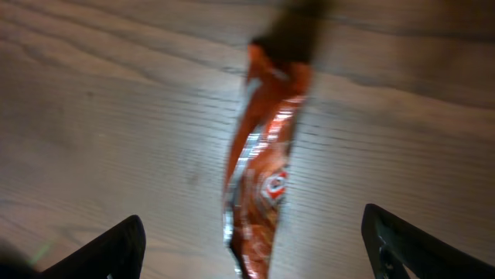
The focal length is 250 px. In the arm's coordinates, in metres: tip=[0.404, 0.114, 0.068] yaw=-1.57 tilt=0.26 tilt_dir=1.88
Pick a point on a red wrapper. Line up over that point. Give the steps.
Red wrapper: pixel (255, 139)
Spot straight below the gripper: (266, 165)
Offset right in the picture ~ -0.006 m
Offset up in the picture ~ 0.017 m
Picture right, in the arm's axes = (cos(yaw), sin(yaw)) = (cos(-1.57), sin(-1.57)) = (0.001, -1.000)
Picture up, in the arm's axes = (-sin(yaw), cos(yaw)) = (1.000, 0.001)
Move = offset right * picture right + offset up * picture up = -0.006 * (0.001, -1.000) + 0.017 * (1.000, 0.001) = (0.017, 0.006) m
Target = tip + move = (0.404, 0.114) + (0.017, 0.006) = (0.421, 0.120) m
Distance to move = sqrt(0.017**2 + 0.006**2) = 0.018 m
Lined up before the move (within 0.02 m)? 0.018 < 0.02, so yes
